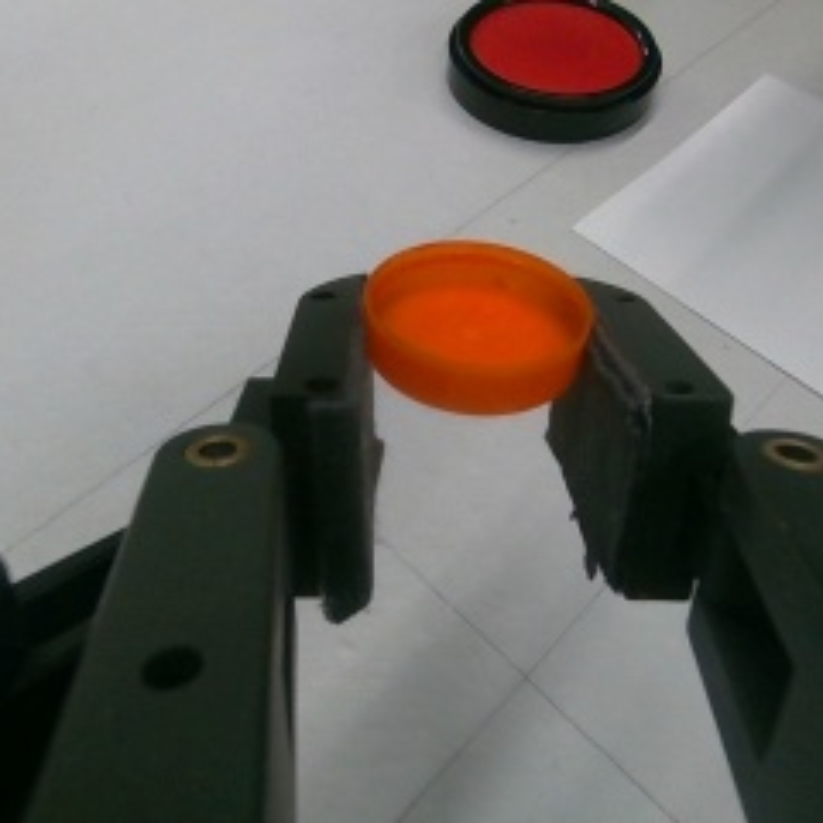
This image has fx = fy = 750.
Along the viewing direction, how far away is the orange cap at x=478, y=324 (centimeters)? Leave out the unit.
10.7
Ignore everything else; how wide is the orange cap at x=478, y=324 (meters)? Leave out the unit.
0.031
